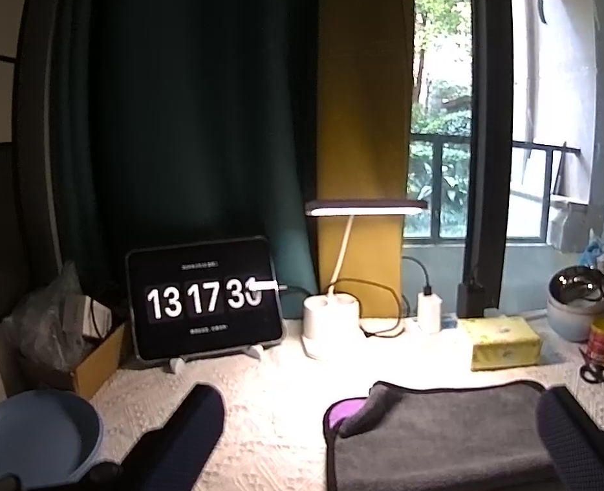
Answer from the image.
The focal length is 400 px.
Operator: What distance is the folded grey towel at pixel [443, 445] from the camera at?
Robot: 37.7 cm
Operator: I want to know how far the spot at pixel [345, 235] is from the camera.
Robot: 61.9 cm
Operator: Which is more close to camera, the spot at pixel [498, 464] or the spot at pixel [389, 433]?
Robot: the spot at pixel [498, 464]
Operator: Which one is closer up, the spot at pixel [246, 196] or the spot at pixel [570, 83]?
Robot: the spot at pixel [246, 196]
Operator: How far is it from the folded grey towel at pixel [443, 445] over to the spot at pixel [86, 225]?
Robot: 65.3 cm
